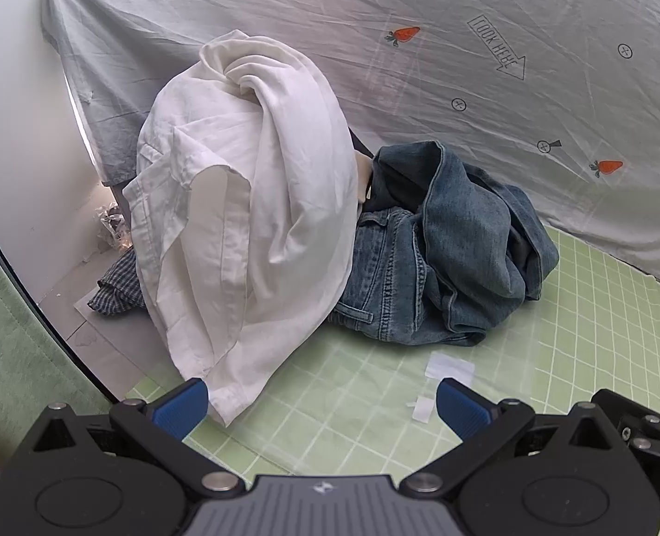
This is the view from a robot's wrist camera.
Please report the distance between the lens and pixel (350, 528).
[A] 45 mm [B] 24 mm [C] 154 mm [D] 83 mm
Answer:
A
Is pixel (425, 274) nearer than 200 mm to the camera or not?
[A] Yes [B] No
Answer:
B
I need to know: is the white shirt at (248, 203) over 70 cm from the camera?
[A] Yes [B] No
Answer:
B
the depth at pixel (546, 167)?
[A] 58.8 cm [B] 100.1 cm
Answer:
A
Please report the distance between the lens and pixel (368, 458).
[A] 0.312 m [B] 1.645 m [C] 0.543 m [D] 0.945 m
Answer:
A
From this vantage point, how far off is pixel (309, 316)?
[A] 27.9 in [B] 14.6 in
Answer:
B
